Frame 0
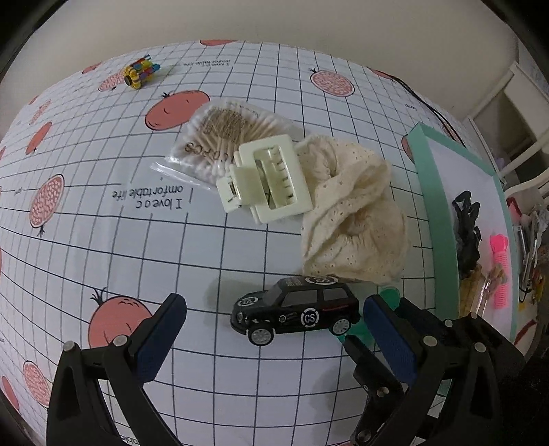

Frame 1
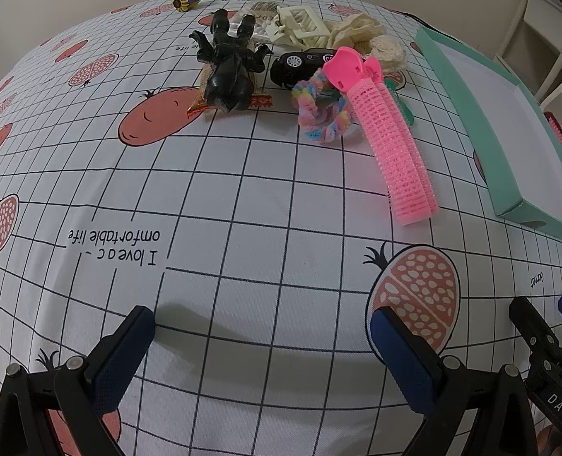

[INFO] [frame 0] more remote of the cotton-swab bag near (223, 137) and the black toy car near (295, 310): the cotton-swab bag
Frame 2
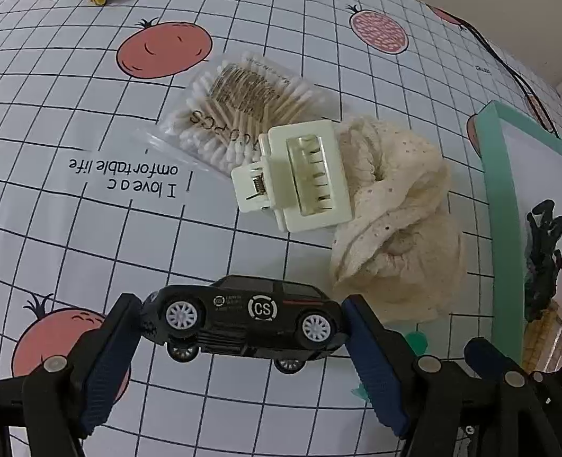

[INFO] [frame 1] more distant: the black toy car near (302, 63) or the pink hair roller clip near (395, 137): the black toy car
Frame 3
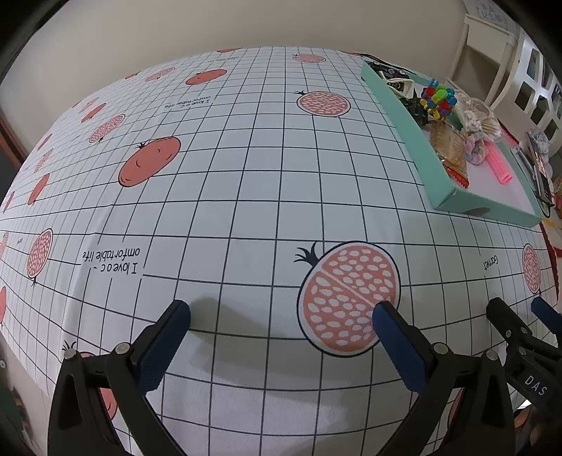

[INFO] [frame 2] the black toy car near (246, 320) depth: 0.098 m
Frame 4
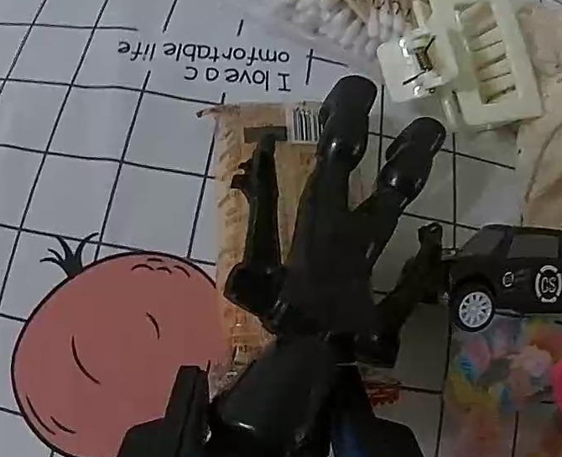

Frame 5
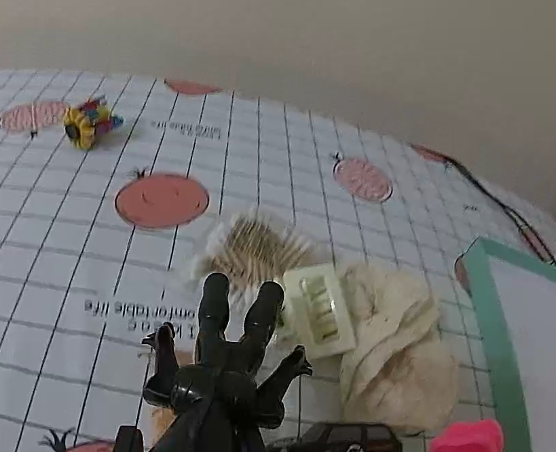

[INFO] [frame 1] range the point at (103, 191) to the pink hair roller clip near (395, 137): 0.183 m
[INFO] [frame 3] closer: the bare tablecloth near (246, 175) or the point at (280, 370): the point at (280, 370)
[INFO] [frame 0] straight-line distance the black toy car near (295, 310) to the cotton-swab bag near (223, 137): 0.116 m
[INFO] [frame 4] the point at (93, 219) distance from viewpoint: 0.160 m
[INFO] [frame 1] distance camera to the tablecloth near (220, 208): 0.138 m
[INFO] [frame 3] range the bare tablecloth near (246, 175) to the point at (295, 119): 0.091 m
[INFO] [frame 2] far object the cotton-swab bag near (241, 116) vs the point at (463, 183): the point at (463, 183)
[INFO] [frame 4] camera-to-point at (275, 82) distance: 0.186 m
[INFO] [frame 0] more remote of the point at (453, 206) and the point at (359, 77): the point at (359, 77)
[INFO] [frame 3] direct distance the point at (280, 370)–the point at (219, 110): 0.247 m
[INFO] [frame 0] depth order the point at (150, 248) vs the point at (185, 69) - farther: the point at (185, 69)
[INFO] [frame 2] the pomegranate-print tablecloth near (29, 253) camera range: 0.138 m
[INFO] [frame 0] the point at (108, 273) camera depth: 0.120 m
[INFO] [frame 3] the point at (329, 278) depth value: 0.121 m
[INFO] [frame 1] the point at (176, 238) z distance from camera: 0.129 m
